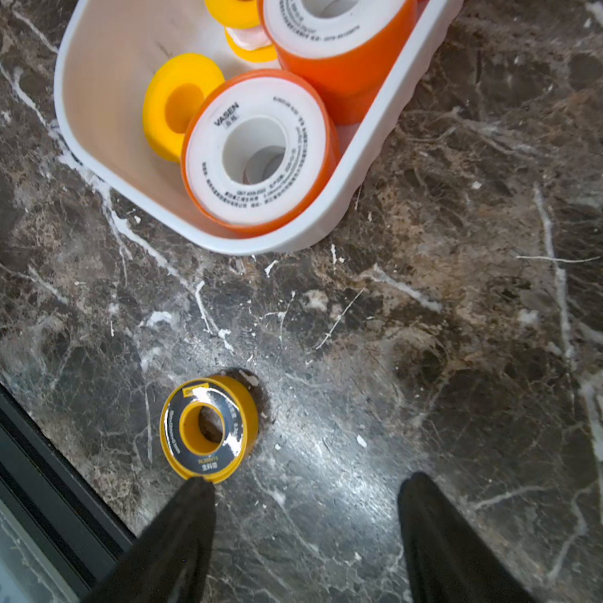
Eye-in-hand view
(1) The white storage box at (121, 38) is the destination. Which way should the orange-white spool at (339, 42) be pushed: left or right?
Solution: left
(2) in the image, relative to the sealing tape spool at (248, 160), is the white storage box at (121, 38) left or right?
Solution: left
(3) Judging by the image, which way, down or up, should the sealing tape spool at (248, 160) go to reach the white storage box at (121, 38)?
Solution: up
